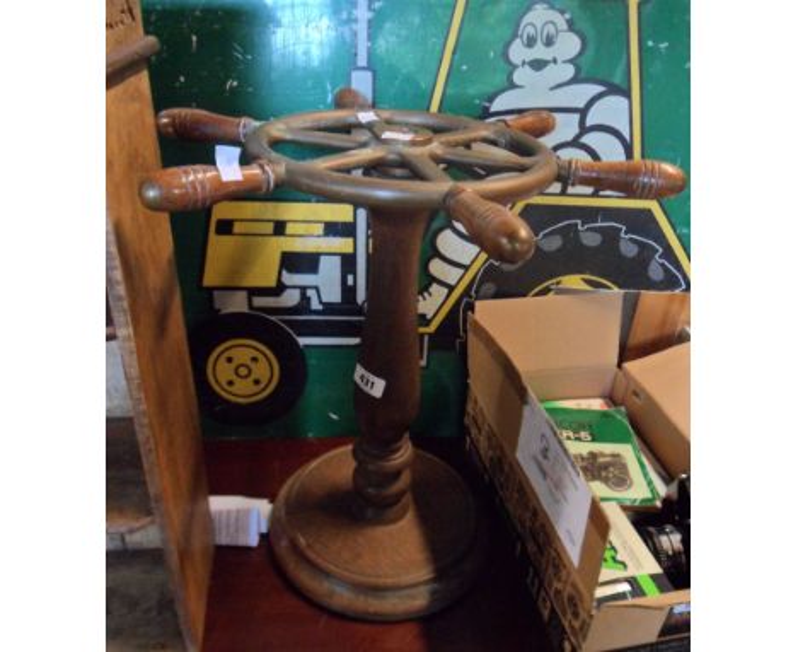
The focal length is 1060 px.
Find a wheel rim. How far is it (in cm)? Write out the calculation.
Position in the image: (403, 154)
Endpoints: (246, 147), (556, 168)
Apparent size = sqrt((556 - 246)**2 + (168 - 147)**2) = 311 px
Physical size ~ 34.5 cm
Depth = focal length * physical size / apparent size = 1060 * 34.5 / 311 = 117.6 cm
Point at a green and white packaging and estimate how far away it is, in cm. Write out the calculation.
Position in the image: (606, 453)
Endpoints: (549, 403), (652, 506)
Apparent size = sqrt((652 - 549)**2 + (506 - 403)**2) = 146 px
Physical size ~ 21.6 cm
Depth = focal length * physical size / apparent size = 1060 * 21.6 / 146 = 156.8 cm
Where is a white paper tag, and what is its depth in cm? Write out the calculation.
Position in the image: (555, 478)
Endpoints: (526, 403), (578, 564)
Apparent size = sqrt((578 - 526)**2 + (564 - 403)**2) = 169 px
Physical size ~ 20.4 cm
Depth = focal length * physical size / apparent size = 1060 * 20.4 / 169 = 128.0 cm
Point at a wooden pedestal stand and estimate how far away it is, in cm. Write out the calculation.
Position in the image: (382, 483)
Endpoints: (372, 617), (403, 115)
Apparent size = sqrt((403 - 372)**2 + (617 - 115)**2) = 503 px
Physical size ~ 63.3 cm
Depth = focal length * physical size / apparent size = 1060 * 63.3 / 503 = 133.4 cm
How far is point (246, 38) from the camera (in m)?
1.46
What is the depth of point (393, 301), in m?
1.30
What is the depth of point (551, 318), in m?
1.57
